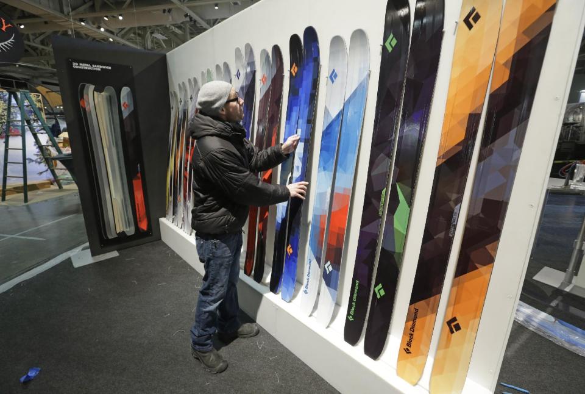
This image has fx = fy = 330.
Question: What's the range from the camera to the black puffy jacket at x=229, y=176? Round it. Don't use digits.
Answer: One hundred eighty-six centimetres

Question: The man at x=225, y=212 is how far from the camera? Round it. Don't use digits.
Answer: Two hundred one centimetres

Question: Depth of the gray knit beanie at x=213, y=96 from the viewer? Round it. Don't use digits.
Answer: One hundred eighty-nine centimetres

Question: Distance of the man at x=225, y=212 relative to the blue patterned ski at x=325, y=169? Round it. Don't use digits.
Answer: Sixty-eight centimetres

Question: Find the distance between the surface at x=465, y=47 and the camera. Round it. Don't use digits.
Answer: One hundred fifty-three centimetres

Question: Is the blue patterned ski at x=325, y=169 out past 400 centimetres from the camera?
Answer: No

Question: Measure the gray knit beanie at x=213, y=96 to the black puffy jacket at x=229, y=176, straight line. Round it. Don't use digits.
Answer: Forty-seven centimetres

